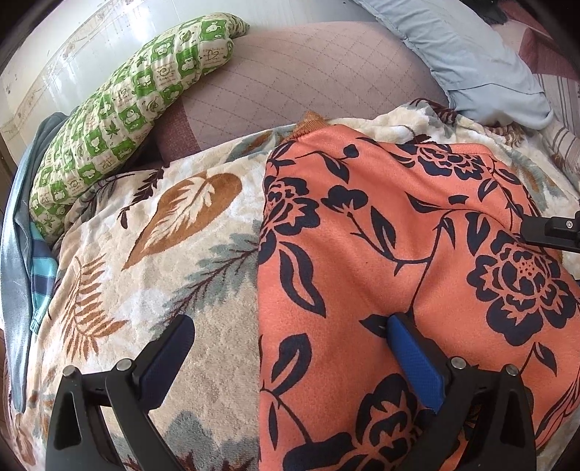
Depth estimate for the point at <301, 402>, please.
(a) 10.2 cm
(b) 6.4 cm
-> (b)
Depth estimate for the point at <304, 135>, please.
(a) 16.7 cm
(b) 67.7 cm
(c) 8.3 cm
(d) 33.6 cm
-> (a)
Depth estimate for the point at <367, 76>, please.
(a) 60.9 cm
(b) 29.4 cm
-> (b)
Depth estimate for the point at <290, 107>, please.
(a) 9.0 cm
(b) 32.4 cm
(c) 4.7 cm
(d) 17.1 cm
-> (b)
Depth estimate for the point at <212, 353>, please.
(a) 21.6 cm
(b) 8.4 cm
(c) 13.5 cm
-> (c)
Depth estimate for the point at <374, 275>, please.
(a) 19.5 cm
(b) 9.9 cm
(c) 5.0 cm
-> (b)
